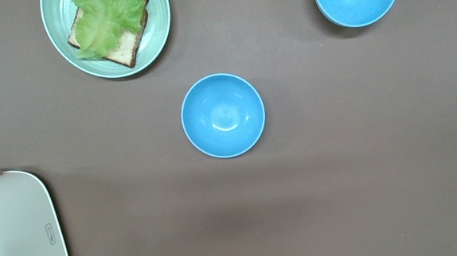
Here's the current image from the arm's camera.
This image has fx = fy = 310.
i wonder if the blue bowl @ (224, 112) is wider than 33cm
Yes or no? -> No.
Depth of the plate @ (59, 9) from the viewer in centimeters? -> 49.3
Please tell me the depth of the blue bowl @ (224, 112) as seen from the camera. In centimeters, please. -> 53.6
